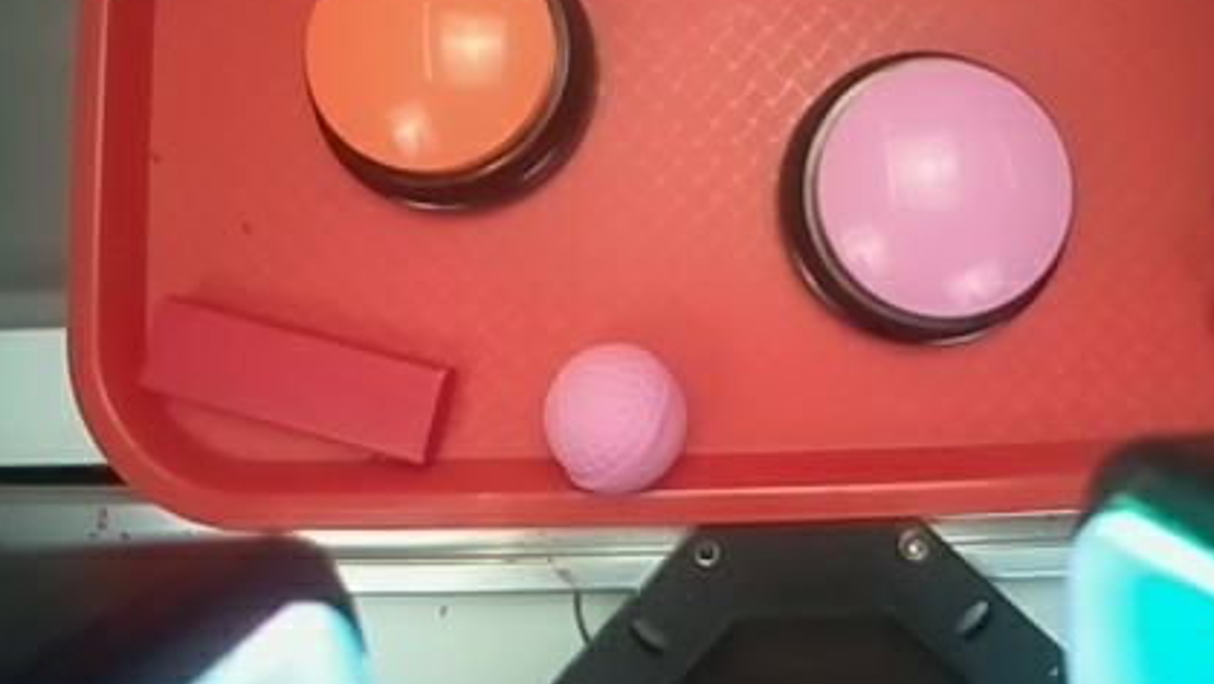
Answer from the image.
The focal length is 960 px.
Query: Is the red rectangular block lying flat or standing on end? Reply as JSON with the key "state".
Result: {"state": "lying flat"}
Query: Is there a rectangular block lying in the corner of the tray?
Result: Yes, there is.
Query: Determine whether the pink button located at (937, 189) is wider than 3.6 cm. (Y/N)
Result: Y
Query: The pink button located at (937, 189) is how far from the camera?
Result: Looks like 25.8 cm.
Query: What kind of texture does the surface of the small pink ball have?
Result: The ball has a dimpled, bumpy surface.
